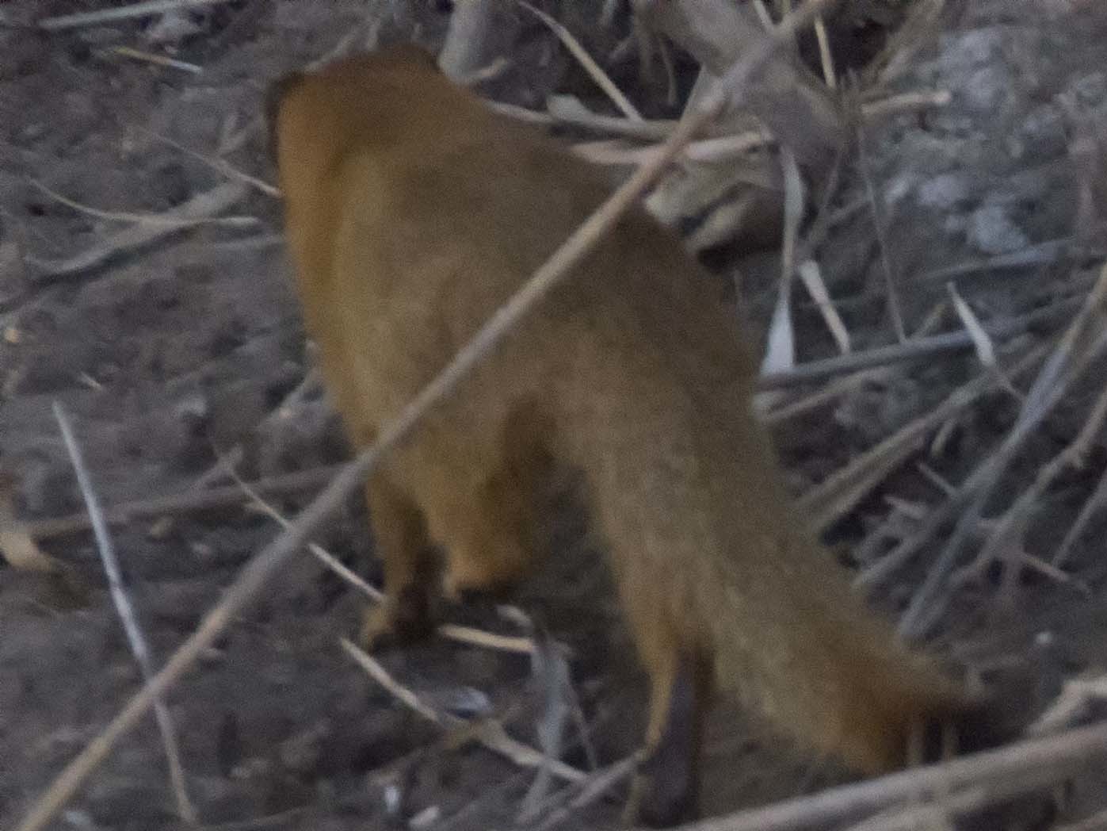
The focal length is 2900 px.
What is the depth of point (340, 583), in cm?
147.2
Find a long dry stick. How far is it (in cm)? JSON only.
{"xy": [130, 621], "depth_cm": 138.7}
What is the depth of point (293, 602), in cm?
145.6
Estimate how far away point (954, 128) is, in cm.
157.0
